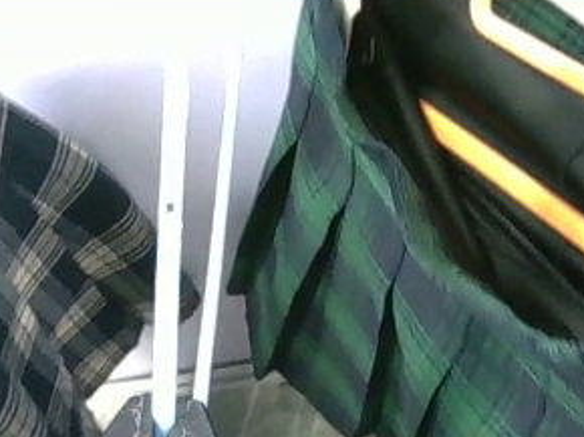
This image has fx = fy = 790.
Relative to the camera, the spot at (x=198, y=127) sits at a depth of 22.2 in.
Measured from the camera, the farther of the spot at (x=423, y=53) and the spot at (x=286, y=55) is the spot at (x=286, y=55).
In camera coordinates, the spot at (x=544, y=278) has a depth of 13.9 in.
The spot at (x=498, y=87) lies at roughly 12.9 in from the camera.
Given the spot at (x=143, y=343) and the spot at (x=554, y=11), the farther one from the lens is the spot at (x=143, y=343).
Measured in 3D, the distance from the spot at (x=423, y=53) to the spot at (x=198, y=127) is 9.3 in.
